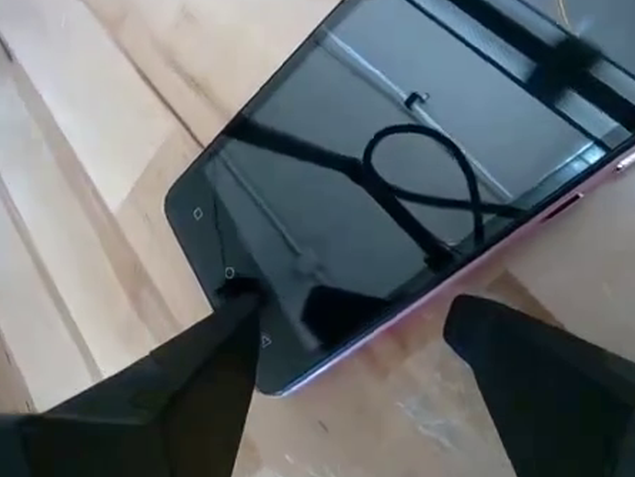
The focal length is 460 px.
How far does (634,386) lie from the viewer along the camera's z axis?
63mm

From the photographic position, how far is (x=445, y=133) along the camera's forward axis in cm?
10.5

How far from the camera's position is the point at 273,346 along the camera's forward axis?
12.7 cm

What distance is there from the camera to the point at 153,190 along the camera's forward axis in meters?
0.164

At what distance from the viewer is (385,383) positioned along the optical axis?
118 mm

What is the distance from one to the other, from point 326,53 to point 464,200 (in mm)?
54

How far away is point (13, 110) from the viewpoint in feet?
0.695

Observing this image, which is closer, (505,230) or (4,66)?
(505,230)

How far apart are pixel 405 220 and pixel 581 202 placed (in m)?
0.038

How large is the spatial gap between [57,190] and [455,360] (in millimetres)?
170

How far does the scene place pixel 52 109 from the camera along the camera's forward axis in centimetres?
19.8

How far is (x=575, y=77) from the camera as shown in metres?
0.091

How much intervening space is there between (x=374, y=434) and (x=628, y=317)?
65 mm

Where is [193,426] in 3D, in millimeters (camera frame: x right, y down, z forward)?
(-17, 26, 63)

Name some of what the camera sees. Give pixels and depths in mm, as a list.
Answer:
- phone (427, 179): 107 mm

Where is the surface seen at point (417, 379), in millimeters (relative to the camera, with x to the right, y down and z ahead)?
(25, 35, 114)

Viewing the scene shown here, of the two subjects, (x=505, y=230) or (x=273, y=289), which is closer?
(x=505, y=230)

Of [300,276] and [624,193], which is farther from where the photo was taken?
[300,276]
